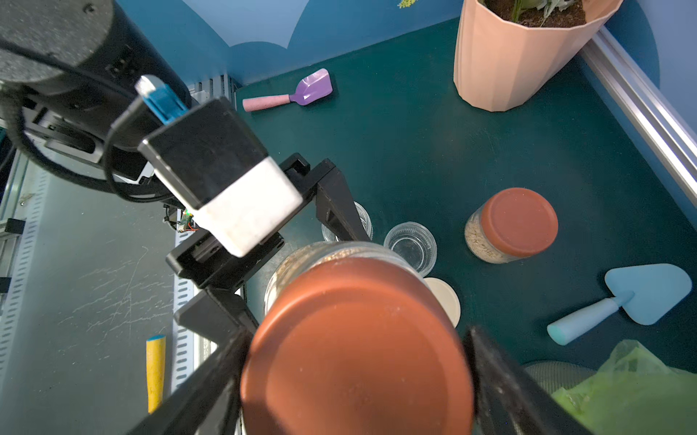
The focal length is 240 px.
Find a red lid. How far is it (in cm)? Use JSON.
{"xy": [357, 364], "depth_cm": 7.7}
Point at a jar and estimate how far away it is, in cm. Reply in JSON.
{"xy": [512, 228], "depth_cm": 30.7}
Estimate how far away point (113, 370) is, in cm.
42.8
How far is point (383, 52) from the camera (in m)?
0.574
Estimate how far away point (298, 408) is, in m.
0.078
